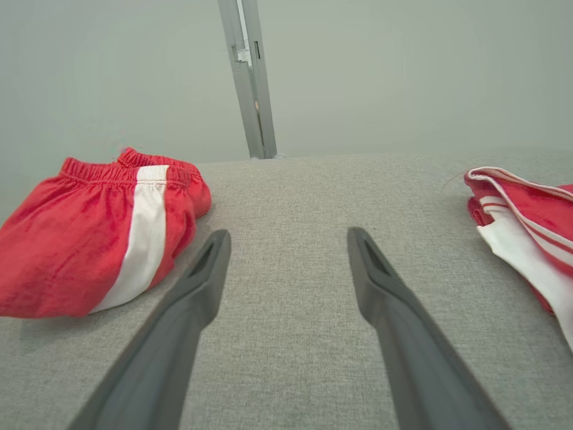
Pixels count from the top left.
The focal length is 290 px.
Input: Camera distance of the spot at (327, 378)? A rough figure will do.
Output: 17 centimetres.
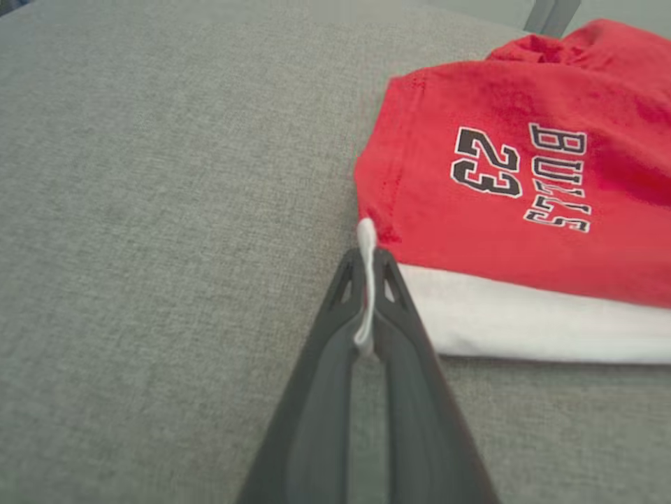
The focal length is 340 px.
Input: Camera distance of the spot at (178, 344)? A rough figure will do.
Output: 11 centimetres.
